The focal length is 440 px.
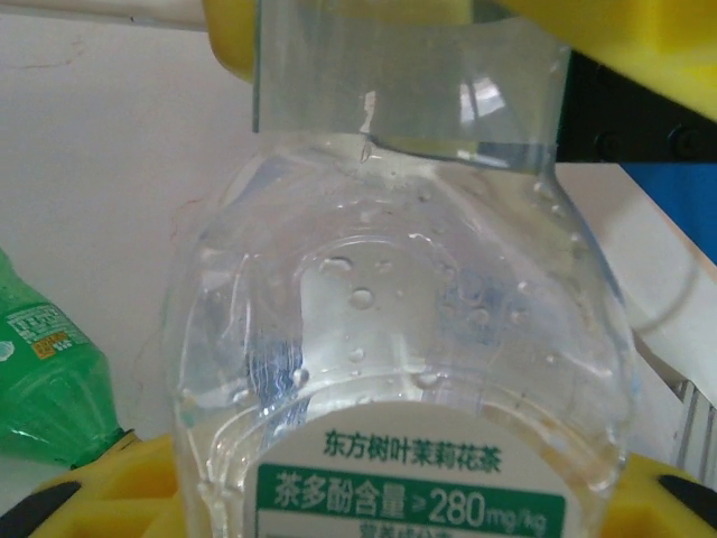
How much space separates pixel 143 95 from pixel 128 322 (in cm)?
23.3

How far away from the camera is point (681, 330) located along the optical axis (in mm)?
603

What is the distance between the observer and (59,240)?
288 mm

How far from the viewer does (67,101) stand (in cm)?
35.5

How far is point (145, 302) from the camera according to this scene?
0.294 metres

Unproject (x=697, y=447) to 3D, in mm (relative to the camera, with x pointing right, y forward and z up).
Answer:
(407, 525, -216)

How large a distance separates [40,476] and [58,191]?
0.190 m

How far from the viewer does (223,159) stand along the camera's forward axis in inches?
15.99

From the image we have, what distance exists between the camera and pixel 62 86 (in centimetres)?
36.0

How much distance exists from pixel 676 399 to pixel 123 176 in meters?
0.685

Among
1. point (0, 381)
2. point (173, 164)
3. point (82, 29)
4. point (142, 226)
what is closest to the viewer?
point (0, 381)

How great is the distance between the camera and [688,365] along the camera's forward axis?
2.014 feet

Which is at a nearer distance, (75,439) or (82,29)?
(75,439)

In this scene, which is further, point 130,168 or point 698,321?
point 698,321

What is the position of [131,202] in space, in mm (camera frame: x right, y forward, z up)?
(-173, 332, 50)

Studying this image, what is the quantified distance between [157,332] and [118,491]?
0.806ft

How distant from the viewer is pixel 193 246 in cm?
33.8

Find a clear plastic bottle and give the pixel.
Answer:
[392,336]
